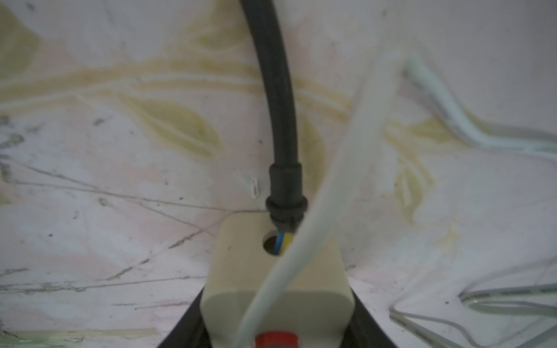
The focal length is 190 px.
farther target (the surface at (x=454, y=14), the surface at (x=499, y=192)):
the surface at (x=499, y=192)
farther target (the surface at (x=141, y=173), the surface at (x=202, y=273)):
the surface at (x=202, y=273)
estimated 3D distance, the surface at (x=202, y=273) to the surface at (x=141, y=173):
1.9 inches
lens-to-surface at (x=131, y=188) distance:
2.6 inches
